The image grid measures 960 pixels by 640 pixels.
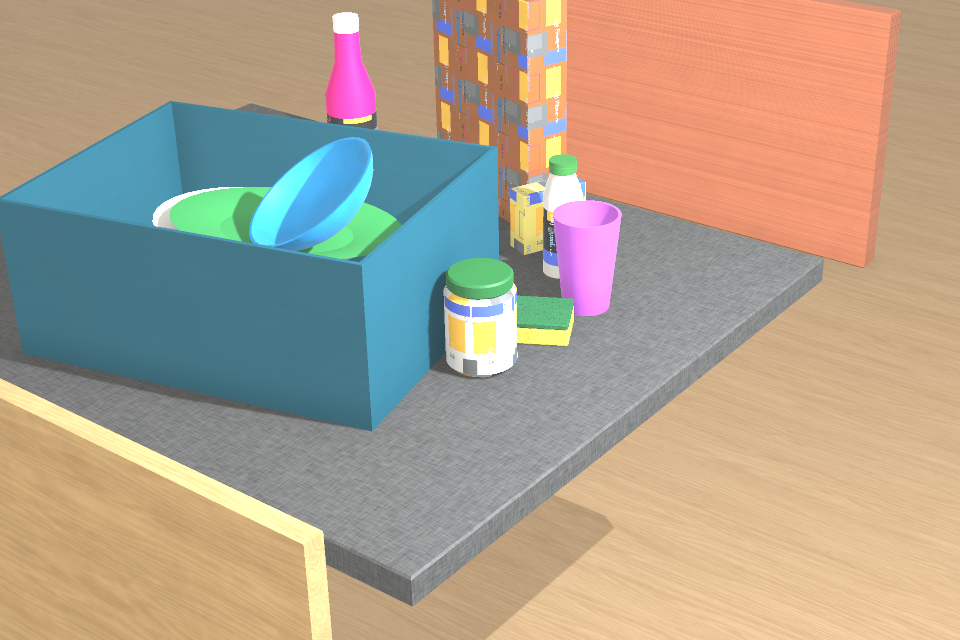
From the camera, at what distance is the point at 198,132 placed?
1707 millimetres

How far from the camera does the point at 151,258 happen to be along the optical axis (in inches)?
55.83

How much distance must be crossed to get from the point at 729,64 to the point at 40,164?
1820 millimetres

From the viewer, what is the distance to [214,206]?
5.122 feet

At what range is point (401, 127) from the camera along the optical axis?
4.160 metres

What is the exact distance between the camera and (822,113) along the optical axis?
3241 millimetres

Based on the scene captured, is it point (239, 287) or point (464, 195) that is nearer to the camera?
point (239, 287)

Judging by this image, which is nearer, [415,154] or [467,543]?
[467,543]

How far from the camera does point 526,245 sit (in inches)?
67.83

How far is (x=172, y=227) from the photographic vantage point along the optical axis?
1514 mm

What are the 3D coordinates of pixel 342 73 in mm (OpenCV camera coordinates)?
(-162, -290, 1789)

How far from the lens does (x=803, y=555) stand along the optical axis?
2.420 m

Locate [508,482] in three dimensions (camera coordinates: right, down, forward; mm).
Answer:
(25, 141, 1322)

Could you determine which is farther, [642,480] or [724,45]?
[724,45]

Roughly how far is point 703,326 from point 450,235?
285 mm

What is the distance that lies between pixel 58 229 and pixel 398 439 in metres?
0.387

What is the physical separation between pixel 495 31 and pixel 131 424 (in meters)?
0.621
